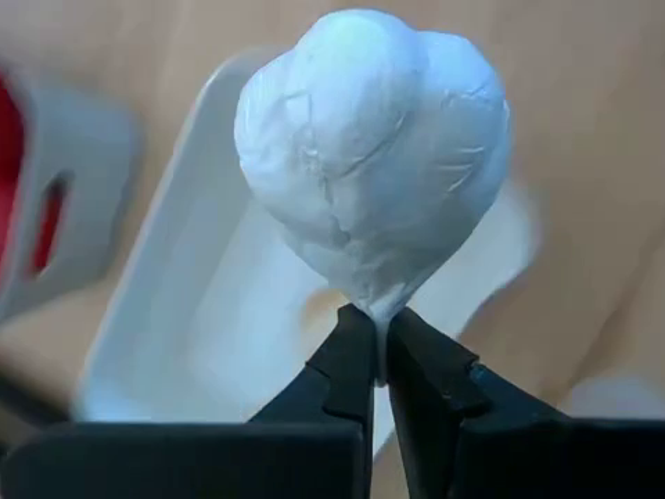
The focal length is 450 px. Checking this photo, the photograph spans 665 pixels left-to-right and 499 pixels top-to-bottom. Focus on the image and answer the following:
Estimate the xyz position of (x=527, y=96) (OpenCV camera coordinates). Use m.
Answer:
(0.095, -0.075, 0.219)

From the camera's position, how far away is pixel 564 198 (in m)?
0.22

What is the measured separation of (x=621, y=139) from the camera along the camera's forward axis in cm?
21.2

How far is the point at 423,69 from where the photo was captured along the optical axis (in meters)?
0.08

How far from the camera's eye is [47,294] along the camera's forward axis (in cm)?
25.6

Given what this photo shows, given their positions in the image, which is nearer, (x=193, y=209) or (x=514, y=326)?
(x=193, y=209)

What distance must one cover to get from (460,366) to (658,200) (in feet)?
0.65

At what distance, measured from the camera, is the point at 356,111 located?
80 mm

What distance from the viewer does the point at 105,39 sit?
27.3 cm

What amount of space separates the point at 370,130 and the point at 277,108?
19 mm

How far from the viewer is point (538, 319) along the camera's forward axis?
23.2 centimetres

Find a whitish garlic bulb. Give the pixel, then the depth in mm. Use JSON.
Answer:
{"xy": [369, 139], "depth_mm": 82}

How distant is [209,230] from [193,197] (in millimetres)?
43

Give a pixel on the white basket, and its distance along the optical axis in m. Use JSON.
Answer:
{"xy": [204, 319], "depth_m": 0.271}

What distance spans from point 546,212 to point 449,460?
19.2 centimetres

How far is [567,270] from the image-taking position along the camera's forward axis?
225 millimetres

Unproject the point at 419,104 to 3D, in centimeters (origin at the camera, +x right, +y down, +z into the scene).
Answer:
(1.6, -2.7, 8.3)

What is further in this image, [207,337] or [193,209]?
[207,337]

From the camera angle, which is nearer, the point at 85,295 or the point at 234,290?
the point at 234,290
